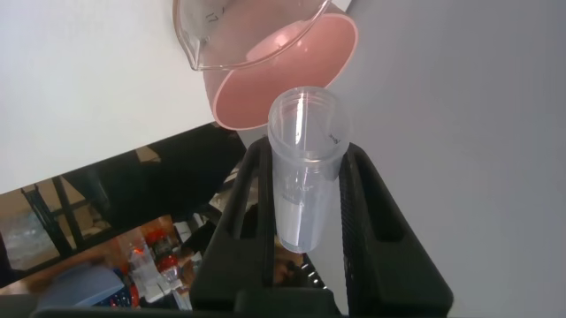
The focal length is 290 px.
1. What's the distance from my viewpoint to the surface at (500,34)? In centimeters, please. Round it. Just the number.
23
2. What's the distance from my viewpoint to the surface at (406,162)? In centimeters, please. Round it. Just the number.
36
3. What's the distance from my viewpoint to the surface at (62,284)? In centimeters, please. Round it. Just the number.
76
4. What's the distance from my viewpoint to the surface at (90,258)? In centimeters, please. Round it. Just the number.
81
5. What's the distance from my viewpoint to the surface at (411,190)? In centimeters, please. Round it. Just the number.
37
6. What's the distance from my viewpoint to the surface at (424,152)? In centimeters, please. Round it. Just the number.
34
